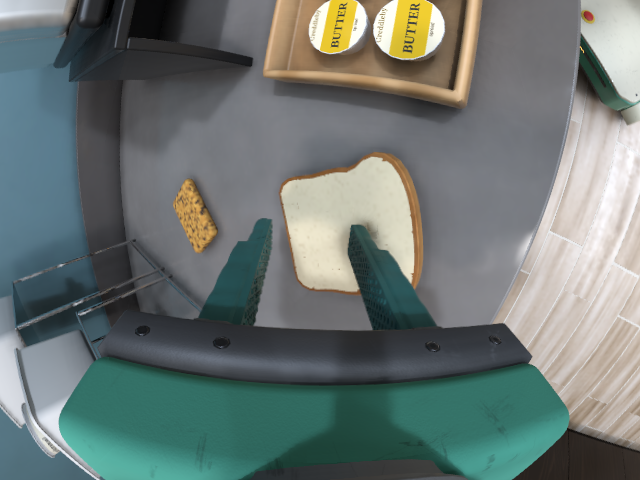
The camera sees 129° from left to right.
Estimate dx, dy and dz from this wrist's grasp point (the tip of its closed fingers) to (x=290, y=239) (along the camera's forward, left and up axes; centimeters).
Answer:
(3.6, 1.9, -0.2)

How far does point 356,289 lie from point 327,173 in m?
0.092

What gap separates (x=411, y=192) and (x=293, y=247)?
0.114 m

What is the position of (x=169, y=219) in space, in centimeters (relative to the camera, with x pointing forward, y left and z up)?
(39.6, 23.3, 3.2)

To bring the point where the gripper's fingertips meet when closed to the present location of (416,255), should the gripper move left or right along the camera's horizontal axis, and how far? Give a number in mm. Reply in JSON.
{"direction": "right", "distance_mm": 72}

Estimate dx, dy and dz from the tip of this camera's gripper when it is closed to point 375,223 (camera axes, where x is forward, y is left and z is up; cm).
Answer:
(-1.2, -4.6, 0.9)

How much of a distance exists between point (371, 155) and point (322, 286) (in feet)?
0.380

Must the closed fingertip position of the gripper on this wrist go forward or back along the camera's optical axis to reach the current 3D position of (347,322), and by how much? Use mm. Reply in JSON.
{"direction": "forward", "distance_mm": 43}

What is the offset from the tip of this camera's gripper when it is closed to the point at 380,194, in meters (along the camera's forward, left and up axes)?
(-0.021, -0.048, 0.028)

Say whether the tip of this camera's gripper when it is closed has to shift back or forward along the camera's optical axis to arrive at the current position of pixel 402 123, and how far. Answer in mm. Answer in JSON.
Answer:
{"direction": "back", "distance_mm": 32}

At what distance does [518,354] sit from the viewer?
6.8cm

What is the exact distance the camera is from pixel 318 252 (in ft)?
0.755

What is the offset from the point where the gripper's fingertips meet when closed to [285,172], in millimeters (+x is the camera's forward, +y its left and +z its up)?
(36, 24, 57)

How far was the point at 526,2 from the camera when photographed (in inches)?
3.91

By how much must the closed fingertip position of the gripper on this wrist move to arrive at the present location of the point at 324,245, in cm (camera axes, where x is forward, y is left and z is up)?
(1.6, -1.0, -0.7)

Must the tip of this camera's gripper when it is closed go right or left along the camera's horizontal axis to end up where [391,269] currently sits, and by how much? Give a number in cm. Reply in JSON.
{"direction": "right", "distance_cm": 4.3}

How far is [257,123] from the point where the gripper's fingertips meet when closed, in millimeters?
125

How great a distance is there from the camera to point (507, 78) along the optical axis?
0.128m

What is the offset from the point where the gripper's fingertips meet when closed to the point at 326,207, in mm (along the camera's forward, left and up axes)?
(6, -12, 22)

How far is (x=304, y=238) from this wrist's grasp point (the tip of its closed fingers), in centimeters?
2.7
